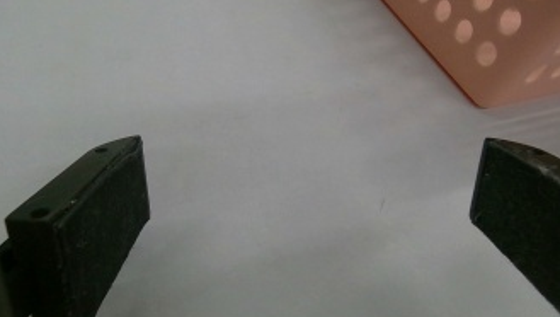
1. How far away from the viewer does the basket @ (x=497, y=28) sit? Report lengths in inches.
Approx. 6.0 in.
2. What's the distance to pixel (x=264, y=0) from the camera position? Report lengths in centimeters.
Approx. 20.2 cm.
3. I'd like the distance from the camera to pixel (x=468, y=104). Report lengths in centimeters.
Approx. 17.7 cm.
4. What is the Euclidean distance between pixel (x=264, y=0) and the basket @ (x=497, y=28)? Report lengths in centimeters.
Approx. 11.5 cm.
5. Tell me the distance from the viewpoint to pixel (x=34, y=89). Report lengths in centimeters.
Approx. 14.2 cm.
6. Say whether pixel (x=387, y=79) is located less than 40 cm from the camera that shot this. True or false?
True.
